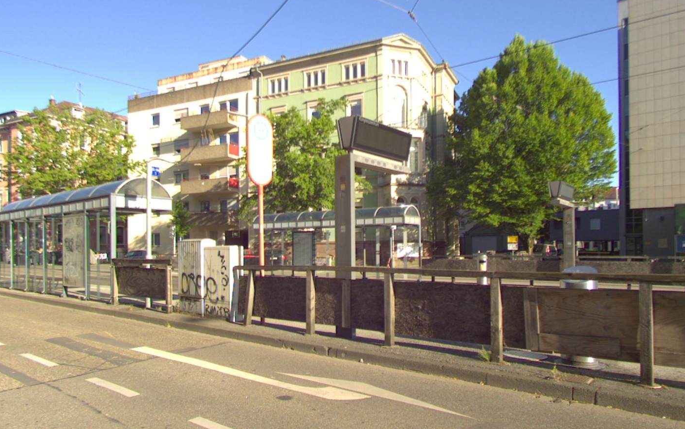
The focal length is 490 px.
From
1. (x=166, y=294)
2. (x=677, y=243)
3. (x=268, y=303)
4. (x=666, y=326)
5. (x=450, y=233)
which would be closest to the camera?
(x=666, y=326)

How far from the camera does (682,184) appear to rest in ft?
110

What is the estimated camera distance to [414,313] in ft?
20.5

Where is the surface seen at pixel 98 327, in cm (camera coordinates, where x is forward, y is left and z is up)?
(876, 456, -205)

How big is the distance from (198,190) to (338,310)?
36.3 metres

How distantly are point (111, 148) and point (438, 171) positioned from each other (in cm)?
3273

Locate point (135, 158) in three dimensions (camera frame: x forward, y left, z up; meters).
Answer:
(46.45, 20.15, 5.27)

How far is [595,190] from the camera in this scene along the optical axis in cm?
3292

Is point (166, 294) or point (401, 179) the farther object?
point (401, 179)

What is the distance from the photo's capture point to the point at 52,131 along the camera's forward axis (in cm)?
4179

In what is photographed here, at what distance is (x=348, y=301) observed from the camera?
274 inches

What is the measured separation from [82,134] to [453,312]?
48.6 m

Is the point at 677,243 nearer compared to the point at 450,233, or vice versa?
the point at 677,243

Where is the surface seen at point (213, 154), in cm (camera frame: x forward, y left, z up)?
(4066, 1086, 483)

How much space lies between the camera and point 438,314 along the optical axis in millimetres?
6068

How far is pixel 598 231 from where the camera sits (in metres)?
66.3

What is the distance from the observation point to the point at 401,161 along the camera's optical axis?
27.5 ft

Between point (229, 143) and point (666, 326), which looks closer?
point (666, 326)

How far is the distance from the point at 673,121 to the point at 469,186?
15361mm

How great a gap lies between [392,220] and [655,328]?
1429 centimetres

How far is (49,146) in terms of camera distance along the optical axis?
3848cm

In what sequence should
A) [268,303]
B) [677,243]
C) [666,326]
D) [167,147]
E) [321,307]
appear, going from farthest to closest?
[167,147] → [677,243] → [268,303] → [321,307] → [666,326]

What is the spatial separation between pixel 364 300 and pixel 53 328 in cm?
591
